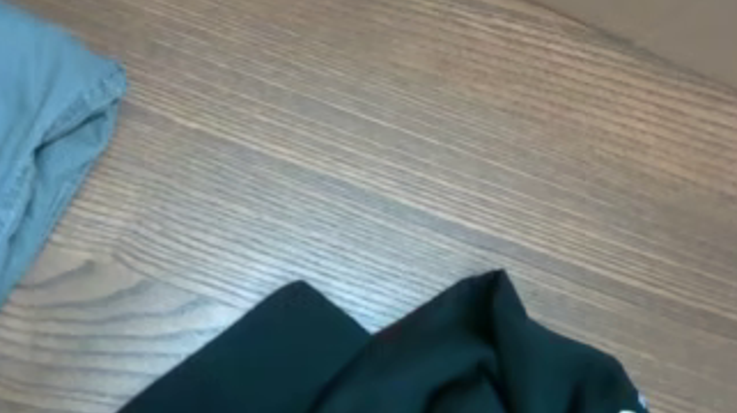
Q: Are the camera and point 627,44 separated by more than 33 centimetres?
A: Yes
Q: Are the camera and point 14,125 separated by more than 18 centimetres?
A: Yes
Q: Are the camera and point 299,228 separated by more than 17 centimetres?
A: Yes
